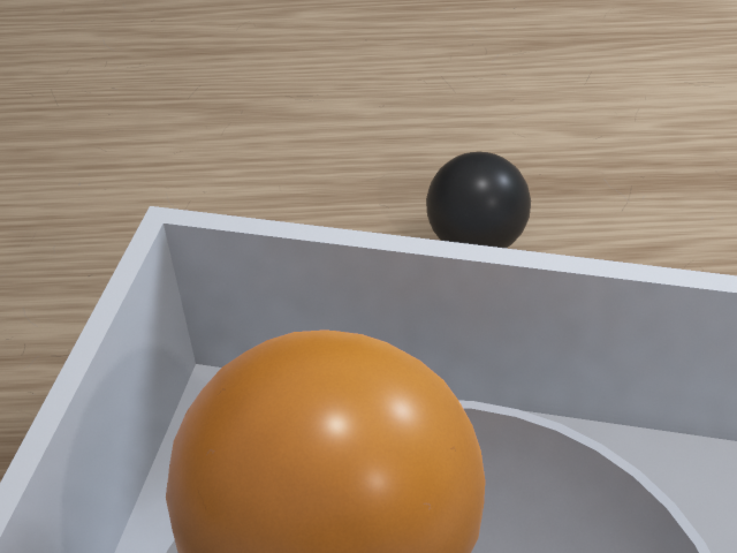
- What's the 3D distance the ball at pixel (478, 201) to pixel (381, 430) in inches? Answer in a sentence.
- The real-world distance between the ball at pixel (478, 201) and pixel (381, 430) is approximately 7.5 in.
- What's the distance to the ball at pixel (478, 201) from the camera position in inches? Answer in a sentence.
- The camera depth at the ball at pixel (478, 201) is 16.9 in.
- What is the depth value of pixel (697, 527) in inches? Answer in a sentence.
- The camera is separated from pixel (697, 527) by 14.2 in.
